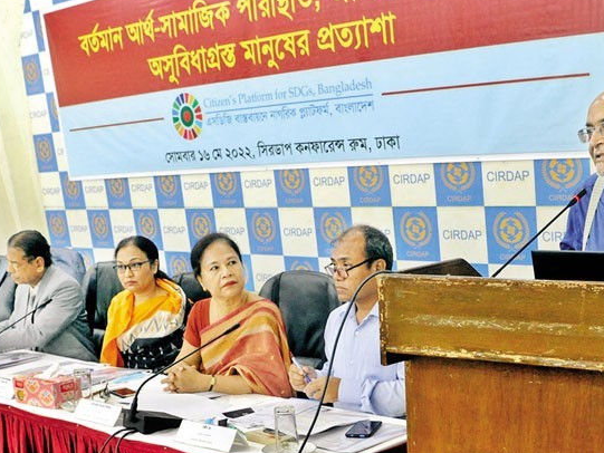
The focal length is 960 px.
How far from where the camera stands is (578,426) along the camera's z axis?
4.81 ft

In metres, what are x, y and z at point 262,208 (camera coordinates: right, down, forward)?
(-0.17, -0.08, 4.07)

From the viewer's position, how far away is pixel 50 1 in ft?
15.4

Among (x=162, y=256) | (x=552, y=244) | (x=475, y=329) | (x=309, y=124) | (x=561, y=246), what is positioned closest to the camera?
(x=475, y=329)

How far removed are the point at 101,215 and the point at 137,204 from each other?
0.99 feet

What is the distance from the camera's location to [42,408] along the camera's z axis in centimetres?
289

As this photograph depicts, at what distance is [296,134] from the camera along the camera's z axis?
385cm

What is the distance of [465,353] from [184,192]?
297 cm

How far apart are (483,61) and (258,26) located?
42.2 inches

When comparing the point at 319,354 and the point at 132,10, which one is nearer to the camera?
the point at 319,354

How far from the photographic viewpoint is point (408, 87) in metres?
3.47

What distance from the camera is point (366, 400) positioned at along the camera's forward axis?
2.68 metres

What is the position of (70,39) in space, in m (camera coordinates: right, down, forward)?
(-1.14, -0.92, 4.65)

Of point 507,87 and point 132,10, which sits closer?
point 507,87

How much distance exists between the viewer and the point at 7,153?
17.1 feet

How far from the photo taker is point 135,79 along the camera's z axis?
444 cm

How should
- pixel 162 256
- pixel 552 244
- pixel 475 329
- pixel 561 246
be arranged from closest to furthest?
pixel 475 329 → pixel 561 246 → pixel 552 244 → pixel 162 256

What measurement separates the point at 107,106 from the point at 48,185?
2.30 feet

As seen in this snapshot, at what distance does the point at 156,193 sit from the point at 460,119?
1.71 m

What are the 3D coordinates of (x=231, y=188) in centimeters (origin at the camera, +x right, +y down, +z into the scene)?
(-31, -17, 417)

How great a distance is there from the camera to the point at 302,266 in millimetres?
4036

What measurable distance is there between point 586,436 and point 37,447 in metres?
1.91

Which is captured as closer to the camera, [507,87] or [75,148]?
[507,87]
